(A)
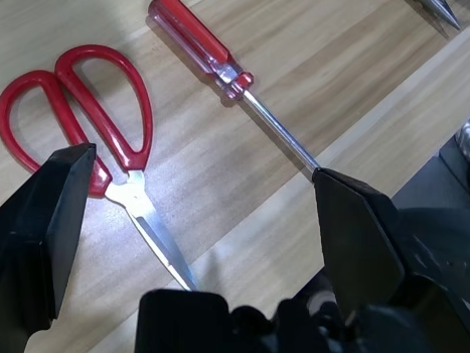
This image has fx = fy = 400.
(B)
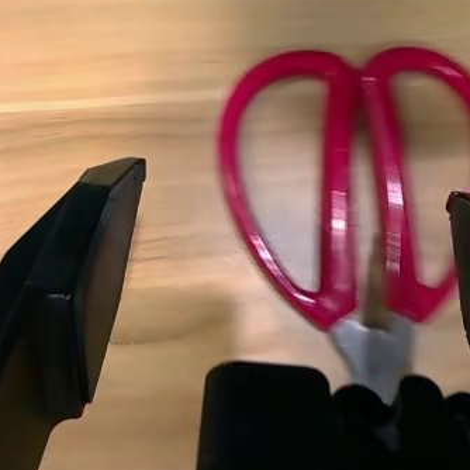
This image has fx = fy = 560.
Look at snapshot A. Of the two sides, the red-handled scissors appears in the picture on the left.
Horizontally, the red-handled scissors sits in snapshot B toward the right.
